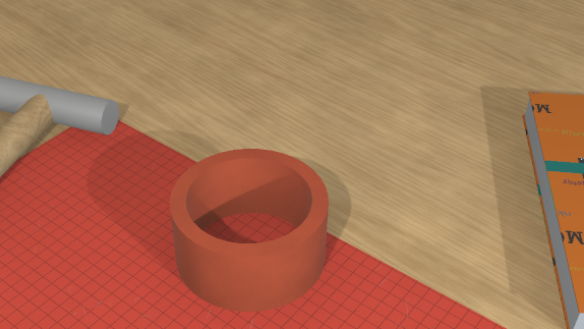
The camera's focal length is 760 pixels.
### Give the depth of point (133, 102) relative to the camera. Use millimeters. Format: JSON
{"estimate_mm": 612}

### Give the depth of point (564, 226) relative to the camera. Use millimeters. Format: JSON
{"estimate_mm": 477}

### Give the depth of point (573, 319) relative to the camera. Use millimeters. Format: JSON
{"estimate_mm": 439}

